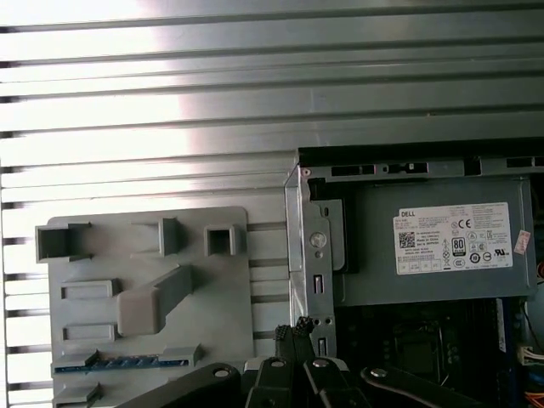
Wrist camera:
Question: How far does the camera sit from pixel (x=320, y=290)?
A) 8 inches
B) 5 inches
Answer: A

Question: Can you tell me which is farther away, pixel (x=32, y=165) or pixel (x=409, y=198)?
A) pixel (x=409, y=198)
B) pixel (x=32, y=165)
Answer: B

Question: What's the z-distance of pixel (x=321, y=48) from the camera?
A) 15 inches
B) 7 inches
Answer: A

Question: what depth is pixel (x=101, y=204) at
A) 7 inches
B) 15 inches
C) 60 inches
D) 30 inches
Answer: B

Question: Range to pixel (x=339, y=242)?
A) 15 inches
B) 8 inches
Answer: B

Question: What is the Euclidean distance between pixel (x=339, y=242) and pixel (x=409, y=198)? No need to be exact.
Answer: 2 inches

